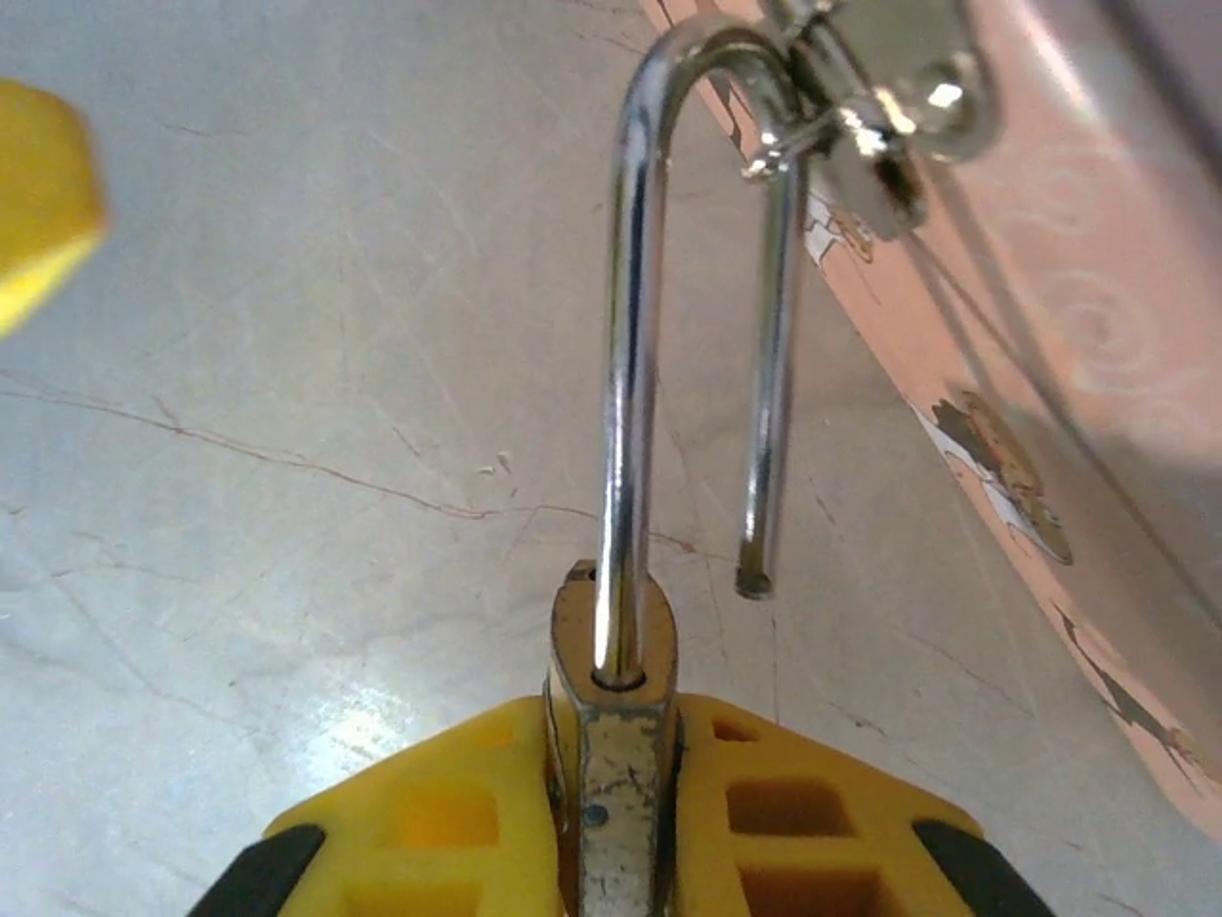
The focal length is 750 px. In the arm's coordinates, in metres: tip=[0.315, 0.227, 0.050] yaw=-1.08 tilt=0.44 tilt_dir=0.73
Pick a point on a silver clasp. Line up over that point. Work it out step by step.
Silver clasp: at (869, 115)
Spot straight below the gripper: (614, 744)
Gap right in the image ≈ 0.023 m
Gap up in the image ≈ 0.062 m
Image right, in the arm's axes = (cos(yaw), sin(yaw)) = (cos(-1.08), sin(-1.08)) = (0.471, -0.882)
Image up, in the arm's axes = (-sin(yaw), cos(yaw)) = (0.882, 0.471)
Move = gap right × image right + gap up × image up = 0.023 × (0.471, -0.882) + 0.062 × (0.882, 0.471) = (0.066, 0.009) m
Goal = tip + move = (0.315, 0.227) + (0.066, 0.009) = (0.381, 0.236) m
Length of the move = √(0.066² + 0.009²) = 0.067 m
Lined up before the move (within 0.02 m)? 0.067 ≥ 0.02, so no
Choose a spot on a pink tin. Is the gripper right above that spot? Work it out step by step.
Pink tin: at (1070, 287)
Spot straight below the gripper: (614, 744)
Gap right in the image ≈ 0.035 m
Gap up in the image ≈ 0.047 m
Image right, in the arm's axes = (cos(yaw), sin(yaw)) = (cos(-1.08), sin(-1.08)) = (0.471, -0.882)
Image up, in the arm's axes = (-sin(yaw), cos(yaw)) = (0.882, 0.471)
Move = gap right × image right + gap up × image up = 0.035 × (0.471, -0.882) + 0.047 × (0.882, 0.471) = (0.058, -0.009) m
Goal = tip + move = (0.315, 0.227) + (0.058, -0.009) = (0.373, 0.218) m
Length of the move = √(0.058² + (-0.009)²) = 0.059 m
Lined up (within 0.02 m)? 0.059 ≥ 0.02, so no
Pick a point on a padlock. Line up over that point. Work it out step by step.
Padlock: at (613, 640)
Spot straight below the gripper: (614, 744)
Gap right in the image ≈ 0.003 m
Gap up in the image ≈ 0.020 m
Image right, in the arm's axes = (cos(yaw), sin(yaw)) = (cos(-1.08), sin(-1.08)) = (0.471, -0.882)
Image up, in the arm's axes = (-sin(yaw), cos(yaw)) = (0.882, 0.471)
Move = gap right × image right + gap up × image up = 0.003 × (0.471, -0.882) + 0.020 × (0.882, 0.471) = (0.019, 0.007) m
Goal = tip + move = (0.315, 0.227) + (0.019, 0.007) = (0.334, 0.234) m
Length of the move = √(0.019² + 0.007²) = 0.02025 m
Lined up before the move (within 0.02 m)? 0.02025 ≥ 0.02, so no
